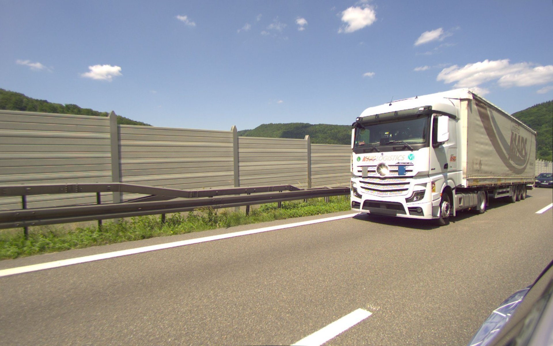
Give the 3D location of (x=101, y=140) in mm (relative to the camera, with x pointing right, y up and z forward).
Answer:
(-4682, 760, 7831)

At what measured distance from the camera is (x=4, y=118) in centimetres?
655

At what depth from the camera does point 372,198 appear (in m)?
8.51

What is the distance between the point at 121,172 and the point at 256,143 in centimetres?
491

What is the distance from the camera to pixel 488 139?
10.5 metres

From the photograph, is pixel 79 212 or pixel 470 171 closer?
pixel 79 212

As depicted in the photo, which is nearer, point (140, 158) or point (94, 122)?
point (94, 122)

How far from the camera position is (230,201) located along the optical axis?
8.21 metres

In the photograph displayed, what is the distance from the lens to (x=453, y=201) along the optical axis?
8702 millimetres

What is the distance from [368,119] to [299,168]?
4452 millimetres

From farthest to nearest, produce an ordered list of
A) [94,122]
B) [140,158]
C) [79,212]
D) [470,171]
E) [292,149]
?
[292,149] > [470,171] > [140,158] > [94,122] > [79,212]

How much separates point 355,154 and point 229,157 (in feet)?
14.5

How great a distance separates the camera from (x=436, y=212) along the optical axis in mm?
7834

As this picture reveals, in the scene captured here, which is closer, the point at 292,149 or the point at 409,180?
the point at 409,180

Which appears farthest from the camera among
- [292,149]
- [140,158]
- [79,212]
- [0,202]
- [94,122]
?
[292,149]

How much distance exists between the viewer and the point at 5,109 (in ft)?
21.3

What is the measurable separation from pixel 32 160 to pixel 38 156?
0.14 m

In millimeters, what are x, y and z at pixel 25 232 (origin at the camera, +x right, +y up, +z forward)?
(-5726, -1402, 6612)

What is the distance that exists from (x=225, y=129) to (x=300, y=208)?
383cm

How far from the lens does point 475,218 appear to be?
9058 millimetres

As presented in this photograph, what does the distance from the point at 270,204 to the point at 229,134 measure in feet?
9.37

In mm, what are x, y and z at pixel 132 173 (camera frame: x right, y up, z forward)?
(-4107, -94, 8341)

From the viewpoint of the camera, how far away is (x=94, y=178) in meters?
7.72
